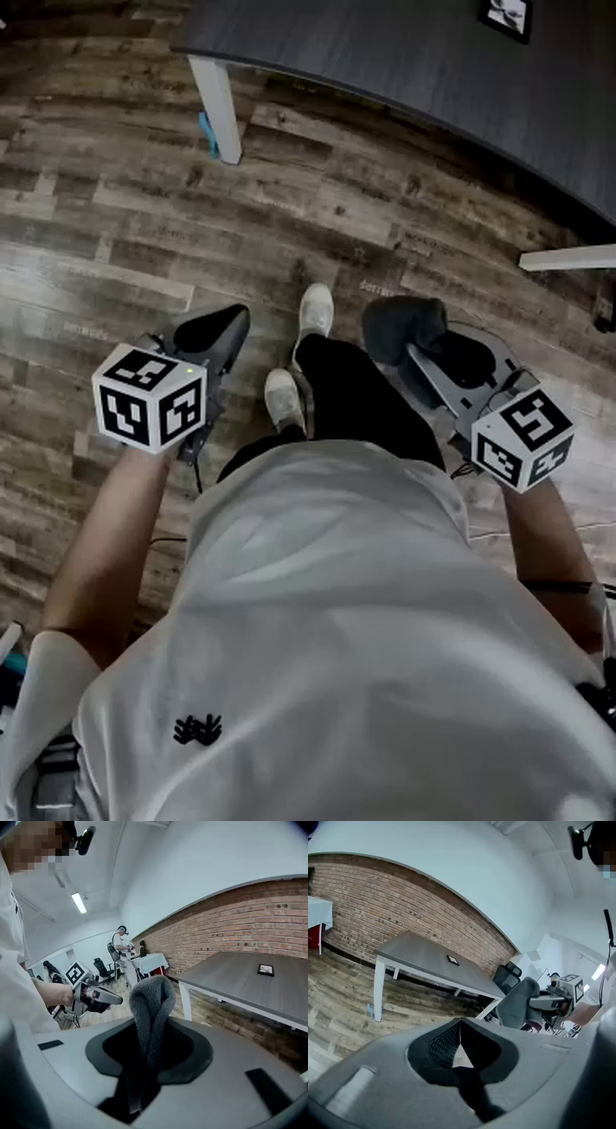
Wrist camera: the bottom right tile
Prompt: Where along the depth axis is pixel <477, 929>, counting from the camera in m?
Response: 1.28 m from the camera.

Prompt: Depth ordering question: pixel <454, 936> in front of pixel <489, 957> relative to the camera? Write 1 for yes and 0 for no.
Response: 1

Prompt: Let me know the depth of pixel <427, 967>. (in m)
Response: Depth: 0.54 m.

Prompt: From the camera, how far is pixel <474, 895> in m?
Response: Looks like 0.89 m.

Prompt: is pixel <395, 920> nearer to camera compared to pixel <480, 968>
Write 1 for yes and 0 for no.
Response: 1

